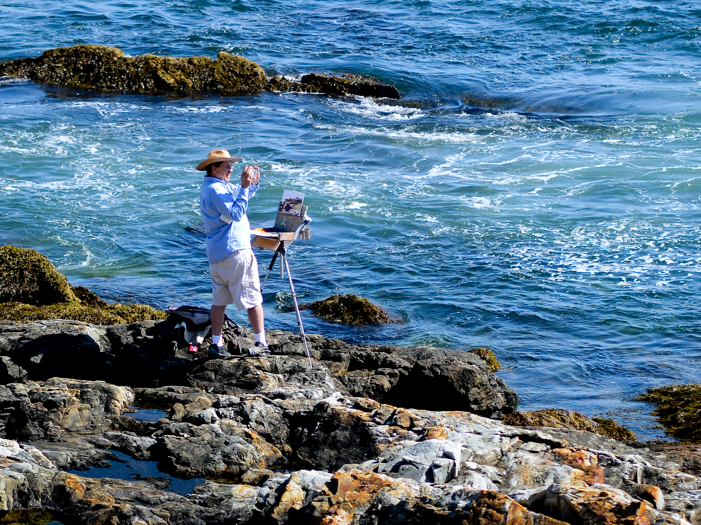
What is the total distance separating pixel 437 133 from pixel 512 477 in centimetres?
2896

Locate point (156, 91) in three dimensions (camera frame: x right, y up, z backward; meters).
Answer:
(-5.17, 4.56, -43.99)

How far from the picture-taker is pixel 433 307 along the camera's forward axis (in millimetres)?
22183

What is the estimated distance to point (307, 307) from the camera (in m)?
21.6

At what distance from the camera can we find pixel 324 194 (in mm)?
31143

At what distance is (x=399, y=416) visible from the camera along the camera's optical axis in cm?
1151

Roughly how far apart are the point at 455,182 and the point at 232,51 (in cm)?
1949

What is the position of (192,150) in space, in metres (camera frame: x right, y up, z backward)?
(-3.41, 2.42, -35.64)

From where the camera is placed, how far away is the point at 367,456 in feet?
36.1

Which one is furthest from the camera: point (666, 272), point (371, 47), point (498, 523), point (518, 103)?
point (371, 47)

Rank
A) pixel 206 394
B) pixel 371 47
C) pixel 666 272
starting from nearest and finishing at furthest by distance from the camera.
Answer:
pixel 206 394 < pixel 666 272 < pixel 371 47

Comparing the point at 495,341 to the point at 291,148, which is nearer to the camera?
the point at 495,341

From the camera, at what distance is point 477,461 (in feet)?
34.4

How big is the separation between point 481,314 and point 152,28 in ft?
119

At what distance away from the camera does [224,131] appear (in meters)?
38.4

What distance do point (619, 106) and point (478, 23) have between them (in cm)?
1855

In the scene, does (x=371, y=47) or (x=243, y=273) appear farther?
(x=371, y=47)

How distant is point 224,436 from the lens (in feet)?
37.4

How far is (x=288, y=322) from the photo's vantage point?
20722 millimetres

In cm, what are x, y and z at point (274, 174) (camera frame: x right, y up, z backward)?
(-153, 176, -3323)

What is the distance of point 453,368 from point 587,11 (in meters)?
49.1

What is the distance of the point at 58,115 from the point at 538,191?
42.2 ft

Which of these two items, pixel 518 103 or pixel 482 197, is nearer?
pixel 482 197
